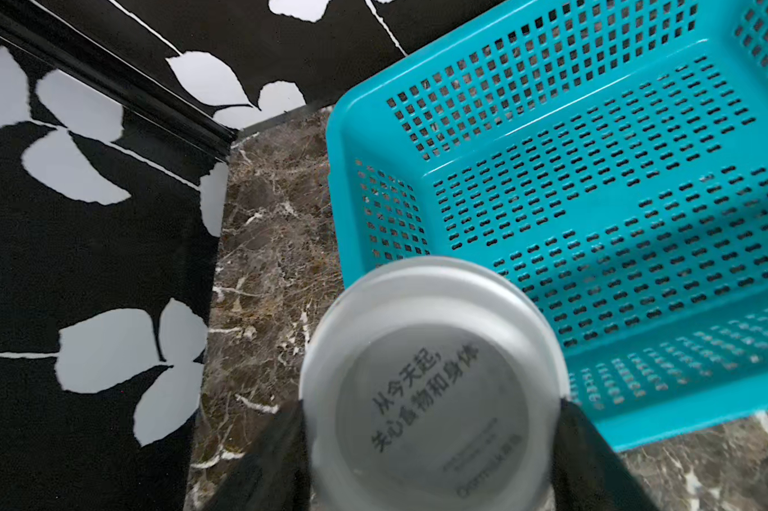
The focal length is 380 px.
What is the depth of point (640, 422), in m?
0.168
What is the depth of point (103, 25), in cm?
37.9
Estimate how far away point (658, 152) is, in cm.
30.0
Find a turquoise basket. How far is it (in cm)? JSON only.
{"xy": [692, 138], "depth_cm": 29.5}
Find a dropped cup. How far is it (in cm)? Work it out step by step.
Location: (433, 373)
Edges: (303, 404), (559, 404)
Size in pixels = 559 - 303 = 256 px
True size ~ 6.0 cm
Depth = focal length * true size / size in pixels = 380 * 6.0 / 256 = 8.9 cm
